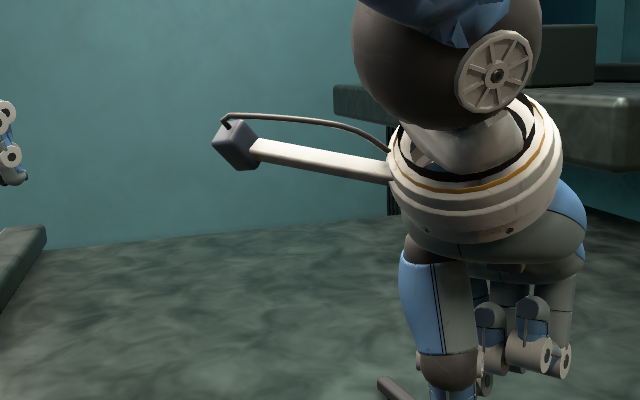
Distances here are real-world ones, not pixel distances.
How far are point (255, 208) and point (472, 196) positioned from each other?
419.3 centimetres

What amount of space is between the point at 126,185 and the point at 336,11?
6.319ft

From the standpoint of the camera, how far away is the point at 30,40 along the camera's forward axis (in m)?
3.840

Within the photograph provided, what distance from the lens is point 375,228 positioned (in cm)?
110.5

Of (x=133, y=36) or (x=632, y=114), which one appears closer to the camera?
(x=632, y=114)

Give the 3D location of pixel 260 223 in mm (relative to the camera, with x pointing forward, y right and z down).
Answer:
(4471, -442, 175)

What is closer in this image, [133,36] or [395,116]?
[395,116]

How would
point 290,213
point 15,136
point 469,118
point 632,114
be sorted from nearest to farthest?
point 469,118 < point 632,114 < point 15,136 < point 290,213

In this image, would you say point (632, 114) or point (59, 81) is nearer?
point (632, 114)

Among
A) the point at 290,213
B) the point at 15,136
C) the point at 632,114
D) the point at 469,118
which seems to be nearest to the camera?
the point at 469,118

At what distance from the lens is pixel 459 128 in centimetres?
27.8

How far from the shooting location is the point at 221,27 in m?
4.129

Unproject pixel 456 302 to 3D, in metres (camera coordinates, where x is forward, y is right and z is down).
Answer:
(0.376, 0.085, 0.064)

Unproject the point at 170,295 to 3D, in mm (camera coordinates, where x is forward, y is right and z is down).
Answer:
(803, -200, 127)

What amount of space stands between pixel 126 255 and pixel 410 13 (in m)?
0.868

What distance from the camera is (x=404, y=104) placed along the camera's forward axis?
252mm

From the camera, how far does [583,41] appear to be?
137.1 centimetres

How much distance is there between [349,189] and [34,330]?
3.944 meters

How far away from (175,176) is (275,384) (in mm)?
3820

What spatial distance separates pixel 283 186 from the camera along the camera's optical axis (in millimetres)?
4462

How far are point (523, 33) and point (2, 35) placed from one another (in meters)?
4.236

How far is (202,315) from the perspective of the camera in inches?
28.84

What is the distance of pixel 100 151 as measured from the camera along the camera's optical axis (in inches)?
160.62
